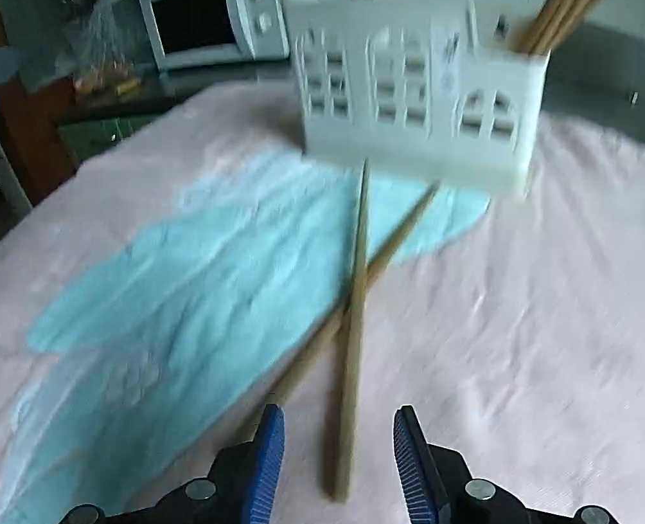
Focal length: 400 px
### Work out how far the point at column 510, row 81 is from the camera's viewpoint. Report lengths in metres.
0.218 m

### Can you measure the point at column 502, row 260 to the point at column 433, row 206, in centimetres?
6.9 cm

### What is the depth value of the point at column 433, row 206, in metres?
0.271 m

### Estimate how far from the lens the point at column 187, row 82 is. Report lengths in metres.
0.771 m

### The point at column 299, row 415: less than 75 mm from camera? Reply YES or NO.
NO

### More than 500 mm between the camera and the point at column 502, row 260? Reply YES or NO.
NO

